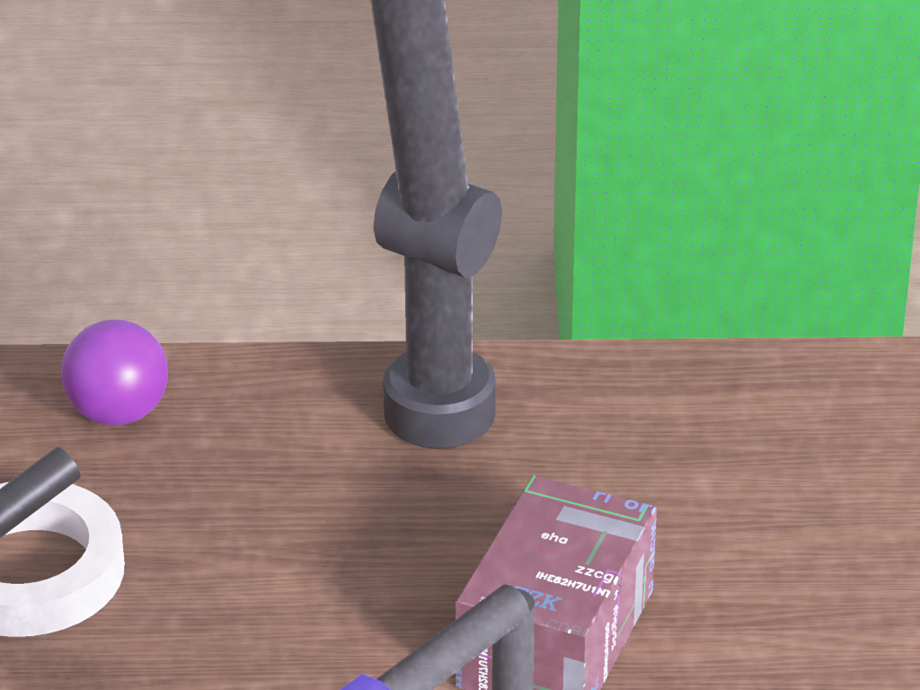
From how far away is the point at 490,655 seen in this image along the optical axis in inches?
65.08

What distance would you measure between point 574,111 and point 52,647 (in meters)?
1.26

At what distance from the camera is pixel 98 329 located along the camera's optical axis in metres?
1.84

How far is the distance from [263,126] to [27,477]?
79.79 inches

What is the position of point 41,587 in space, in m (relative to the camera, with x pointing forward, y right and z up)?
(1.713, -0.242, -0.140)

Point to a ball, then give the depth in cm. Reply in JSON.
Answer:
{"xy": [114, 372], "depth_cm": 182.6}

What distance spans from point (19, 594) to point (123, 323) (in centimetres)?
21.5

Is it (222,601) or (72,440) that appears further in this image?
(72,440)

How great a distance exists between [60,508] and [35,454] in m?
0.08

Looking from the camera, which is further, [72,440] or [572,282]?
[572,282]

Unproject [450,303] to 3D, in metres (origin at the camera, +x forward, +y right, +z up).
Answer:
(1.797, -0.006, 0.025)

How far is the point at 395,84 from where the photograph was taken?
1.68 meters

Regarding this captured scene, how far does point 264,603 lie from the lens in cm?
173.7

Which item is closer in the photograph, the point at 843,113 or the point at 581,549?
the point at 581,549

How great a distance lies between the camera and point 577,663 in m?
1.63

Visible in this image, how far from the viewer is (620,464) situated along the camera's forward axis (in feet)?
6.03

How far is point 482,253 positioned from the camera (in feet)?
5.85

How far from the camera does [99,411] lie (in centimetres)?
183.8
